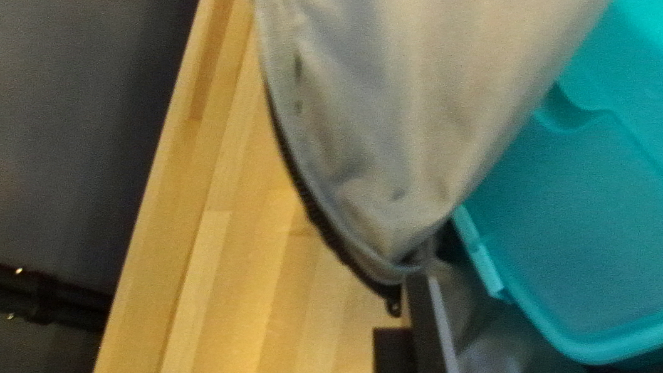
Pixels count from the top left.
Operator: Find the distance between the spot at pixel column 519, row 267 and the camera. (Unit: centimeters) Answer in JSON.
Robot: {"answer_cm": 23.0}
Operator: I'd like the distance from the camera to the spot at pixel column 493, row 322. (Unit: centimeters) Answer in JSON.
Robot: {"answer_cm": 24.9}
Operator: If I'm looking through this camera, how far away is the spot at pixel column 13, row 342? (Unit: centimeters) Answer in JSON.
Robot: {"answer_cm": 60.1}
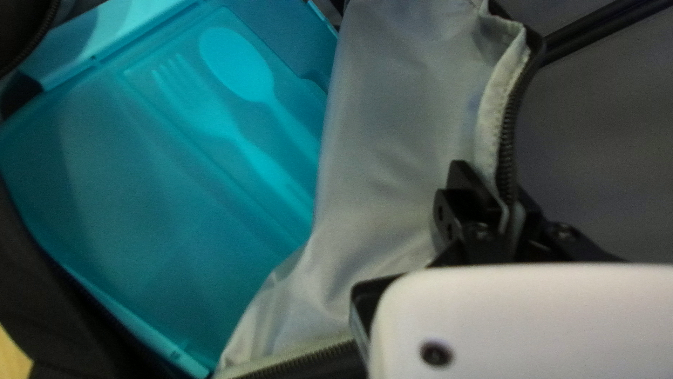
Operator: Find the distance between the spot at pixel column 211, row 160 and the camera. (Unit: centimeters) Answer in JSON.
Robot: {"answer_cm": 20.9}
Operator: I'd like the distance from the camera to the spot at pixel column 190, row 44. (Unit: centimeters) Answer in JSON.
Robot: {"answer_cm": 21.5}
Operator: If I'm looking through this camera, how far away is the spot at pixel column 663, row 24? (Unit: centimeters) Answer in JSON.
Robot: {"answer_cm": 51.0}
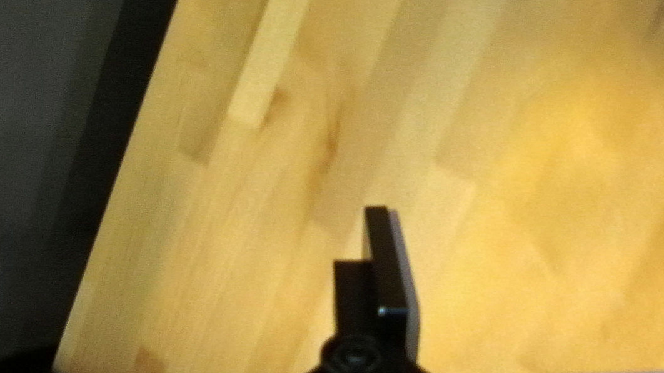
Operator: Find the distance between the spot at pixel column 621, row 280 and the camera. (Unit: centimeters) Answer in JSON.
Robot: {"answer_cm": 31.2}
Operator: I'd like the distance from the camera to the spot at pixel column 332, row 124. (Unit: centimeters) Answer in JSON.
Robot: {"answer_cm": 38.5}
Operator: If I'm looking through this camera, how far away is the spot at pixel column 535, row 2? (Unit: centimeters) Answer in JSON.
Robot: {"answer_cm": 33.0}
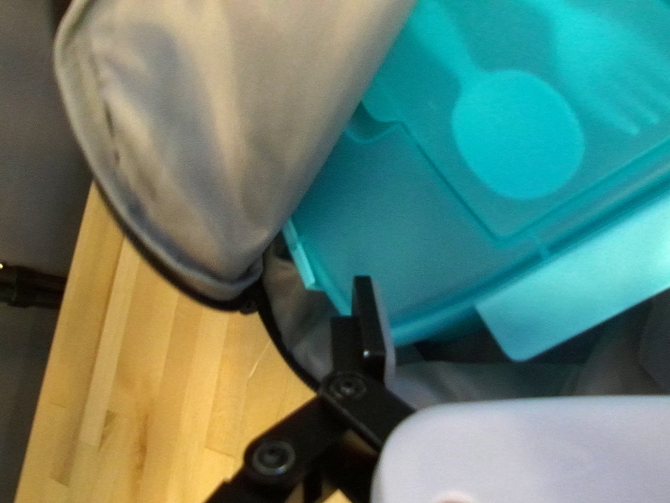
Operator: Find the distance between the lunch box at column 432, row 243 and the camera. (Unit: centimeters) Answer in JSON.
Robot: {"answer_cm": 17.6}
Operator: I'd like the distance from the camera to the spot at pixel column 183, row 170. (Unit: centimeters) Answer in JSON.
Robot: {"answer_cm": 17.1}
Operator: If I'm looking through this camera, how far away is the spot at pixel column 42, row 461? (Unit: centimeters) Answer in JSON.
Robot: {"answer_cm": 41.9}
